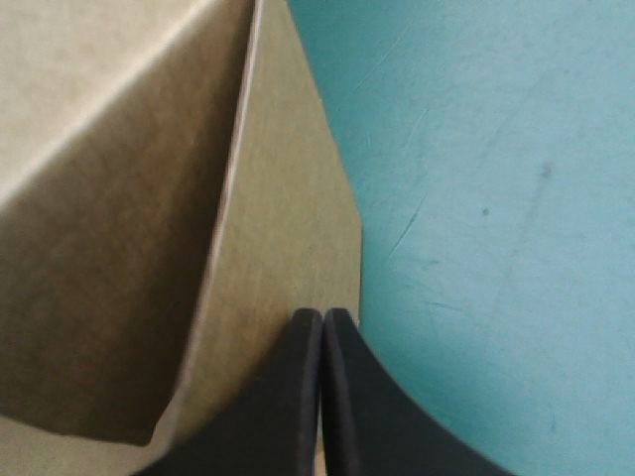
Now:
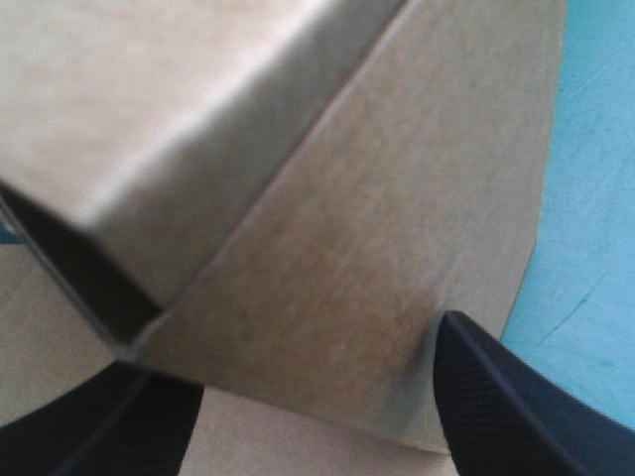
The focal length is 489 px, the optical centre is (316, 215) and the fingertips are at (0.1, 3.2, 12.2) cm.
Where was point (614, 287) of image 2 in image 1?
[432, 205]
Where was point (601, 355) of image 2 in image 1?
[430, 257]
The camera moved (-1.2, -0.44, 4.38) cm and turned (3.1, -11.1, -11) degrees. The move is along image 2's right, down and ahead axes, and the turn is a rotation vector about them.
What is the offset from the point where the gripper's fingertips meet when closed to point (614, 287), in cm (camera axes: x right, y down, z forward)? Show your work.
Same point in image 1: (432, 205)
Lens distortion: small
With the camera's turn undone = (432, 205) rotated by (-3.1, 11.1, 11) degrees = (535, 265)
Shift in x = 535 - 614 = -79 px
Pixels from centre = 535 - 316 = 219 px
Depth = (focal length × move right - pixels from centre × move ahead) / shift = (489 × (-1.2) - 219 × 4.38) / (-79) = (-586.8 - 959.22) / (-79) = -1546.02 / (-79) = 19.6 cm
Right of the camera = (x - centre x) × depth / focal length = (614 - 316) × 19.6 / 489 = 11.9 cm
Down from the camera = (y - centre y) × depth / focal length = (287 - 215) × 19.6 / 489 = 2.9 cm
Offset = (right, down, depth) - fingertips = (11.9, 2.9, 19.6) - (0.1, 3.2, 12.2) = (11.8, -0.3, 7.4) cm
Would the fingertips close on that exact spot? no
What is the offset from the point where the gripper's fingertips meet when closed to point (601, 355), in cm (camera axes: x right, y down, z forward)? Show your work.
Same point in image 1: (430, 257)
Lens distortion: small
With the camera's turn undone = (430, 257) rotated by (-3.1, 11.1, 11) degrees = (523, 320)
Shift in x = 523 - 601 = -78 px
Pixels from centre = 523 - 316 = 207 px
Depth = (focal length × move right - pixels from centre × move ahead) / shift = (489 × (-1.2) - 207 × 4.38) / (-78) = (-586.8 - 906.66) / (-78) = -1493.46 / (-78) = 19.1 cm
Right of the camera = (x - centre x) × depth / focal length = (601 - 316) × 19.1 / 489 = 11.1 cm
Down from the camera = (y - centre y) × depth / focal length = (355 - 215) × 19.1 / 489 = 5.5 cm
Offset = (right, down, depth) - fingertips = (11.1, 5.5, 19.1) - (0.1, 3.2, 12.2) = (11.0, 2.3, 6.9) cm
Would the fingertips close on that exact spot? no
